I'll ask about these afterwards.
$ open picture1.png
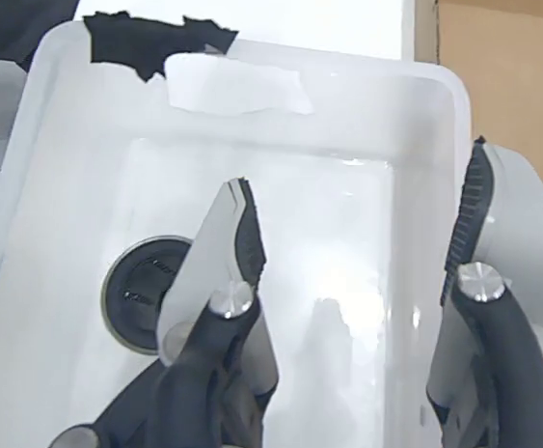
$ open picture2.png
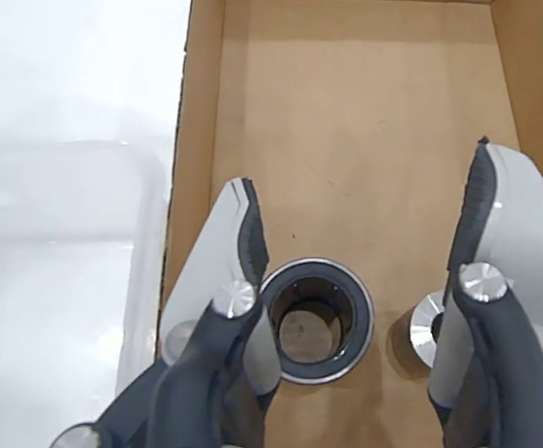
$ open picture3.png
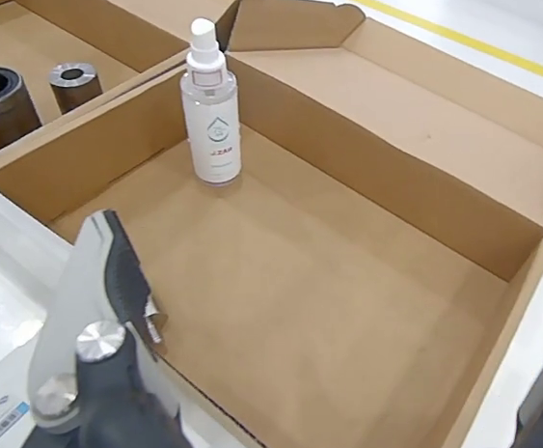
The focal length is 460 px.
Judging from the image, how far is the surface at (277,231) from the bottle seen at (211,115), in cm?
10.5
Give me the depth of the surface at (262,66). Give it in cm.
42.3
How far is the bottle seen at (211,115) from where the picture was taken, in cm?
35.9
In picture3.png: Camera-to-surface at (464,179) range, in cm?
33.5
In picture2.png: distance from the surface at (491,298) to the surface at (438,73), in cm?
26.4
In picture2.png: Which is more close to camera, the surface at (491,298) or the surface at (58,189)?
surface at (491,298)
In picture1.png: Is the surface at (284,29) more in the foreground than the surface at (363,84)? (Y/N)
N
